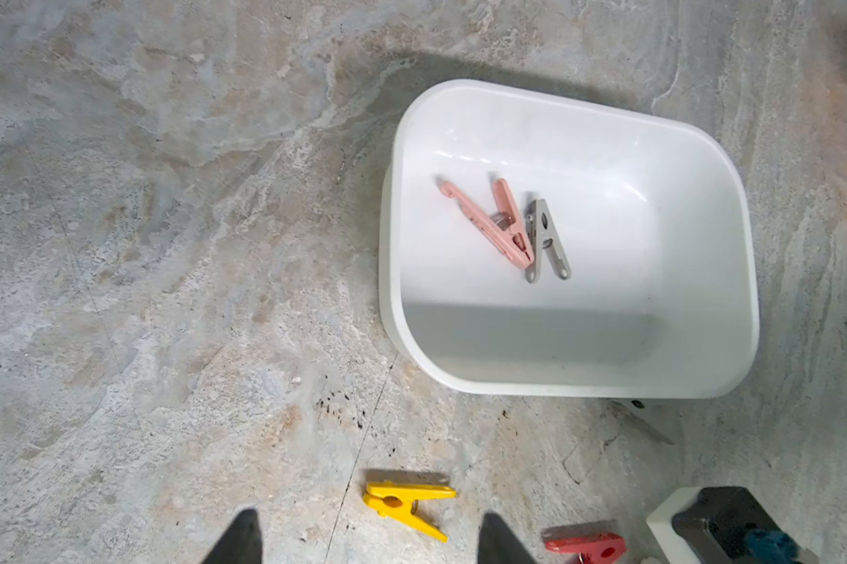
Q1. If you crop this photo a little at a time from the top edge, which of the pink clothespin @ [486, 222] or the lone yellow clothespin @ [407, 506] gets cut off first?
A1. the pink clothespin

Q2. To grab the lone yellow clothespin @ [407, 506] from the side while staying clear of the grey clothespin @ [548, 239], approach from its left or right side, camera's view?
A2. left

Q3. If a sideways scanning beam hits the grey clothespin @ [548, 239] after the lone yellow clothespin @ [407, 506], is it travelling toward the right or left?
A3. right

